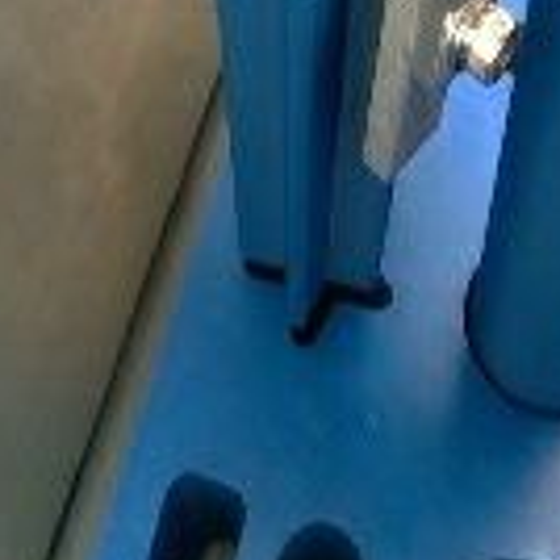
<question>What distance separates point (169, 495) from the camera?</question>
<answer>~7.3 inches</answer>
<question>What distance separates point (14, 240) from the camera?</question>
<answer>~9.0 inches</answer>
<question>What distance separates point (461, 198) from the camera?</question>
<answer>~8.2 inches</answer>
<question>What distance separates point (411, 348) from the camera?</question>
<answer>~7.5 inches</answer>
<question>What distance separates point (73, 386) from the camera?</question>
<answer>~9.3 inches</answer>
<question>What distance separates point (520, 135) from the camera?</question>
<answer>~5.2 inches</answer>
